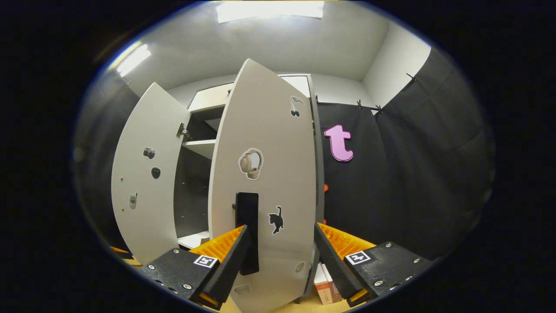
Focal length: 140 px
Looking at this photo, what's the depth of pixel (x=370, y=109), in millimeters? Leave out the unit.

894

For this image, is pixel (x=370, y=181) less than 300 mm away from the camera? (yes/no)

no

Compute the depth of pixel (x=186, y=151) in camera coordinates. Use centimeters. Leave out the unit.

48.7

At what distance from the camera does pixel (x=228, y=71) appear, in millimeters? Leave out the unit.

1638

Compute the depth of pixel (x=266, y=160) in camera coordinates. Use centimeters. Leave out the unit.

24.4

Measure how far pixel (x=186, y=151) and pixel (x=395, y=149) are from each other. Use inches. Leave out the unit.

45.9

